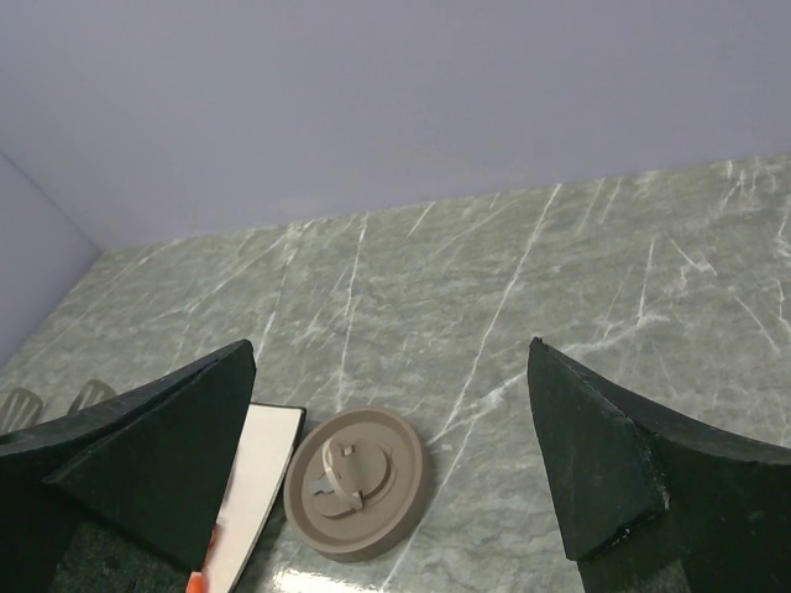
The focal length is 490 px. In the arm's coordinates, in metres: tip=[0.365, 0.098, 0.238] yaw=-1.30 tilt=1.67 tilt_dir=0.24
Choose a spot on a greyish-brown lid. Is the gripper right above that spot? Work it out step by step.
Greyish-brown lid: pixel (359, 481)
Where the gripper would land: (531, 573)
Gap right in the picture ≈ -0.114 m
Gap up in the picture ≈ 0.068 m
Picture right, in the arm's axes = (cos(yaw), sin(yaw)) = (cos(-1.30), sin(-1.30)) = (0.267, -0.964)
Picture up, in the arm's axes = (-sin(yaw), cos(yaw)) = (0.964, 0.267)
Move = gap right * picture right + gap up * picture up = -0.114 * (0.267, -0.964) + 0.068 * (0.964, 0.267) = (0.035, 0.128) m
Goal = tip + move = (0.365, 0.098) + (0.035, 0.128) = (0.400, 0.226) m
Distance to move = sqrt(0.035^2 + 0.128^2) = 0.133 m
Lined up (within 0.02 m)? 0.133 >= 0.02, so no
